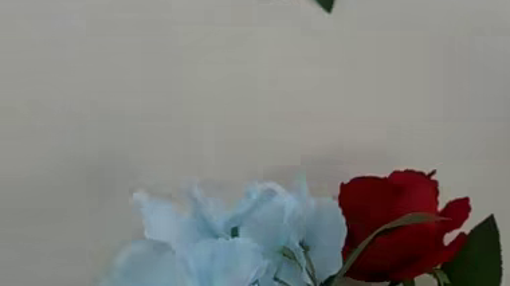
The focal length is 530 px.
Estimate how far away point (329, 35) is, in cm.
40.7
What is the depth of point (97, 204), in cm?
27.8
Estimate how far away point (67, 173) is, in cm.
27.6
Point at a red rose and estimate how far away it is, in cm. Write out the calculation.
Pixel: (365, 206)
Edge pixels: (402, 170), (411, 279)
Span in the image = sqrt((411 - 402)^2 + (279 - 170)^2) = 109 px
Physical span ≈ 6.5 cm
Depth = focal length * physical span / span in the image = 530 * 6.5 / 109 = 31.6 cm
